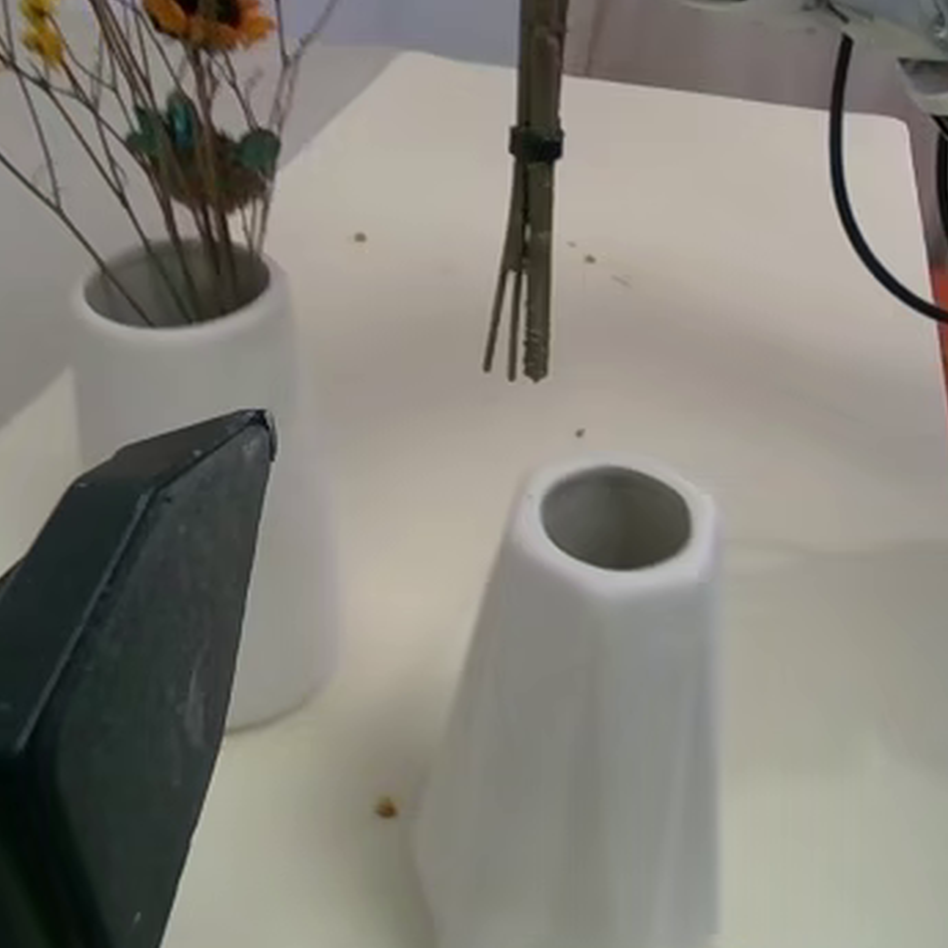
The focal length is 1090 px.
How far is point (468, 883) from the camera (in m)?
0.24
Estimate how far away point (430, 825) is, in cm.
25.2
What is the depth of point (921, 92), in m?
0.36
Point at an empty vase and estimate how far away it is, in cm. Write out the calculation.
Position in the image: (581, 735)
Edges: (446, 736), (718, 736)
Apparent size = 718 - 446 = 272 px
Actual size ≈ 5.8 cm
Distance = focal length · actual size / apparent size = 1090 · 5.8 / 272 = 23.2 cm
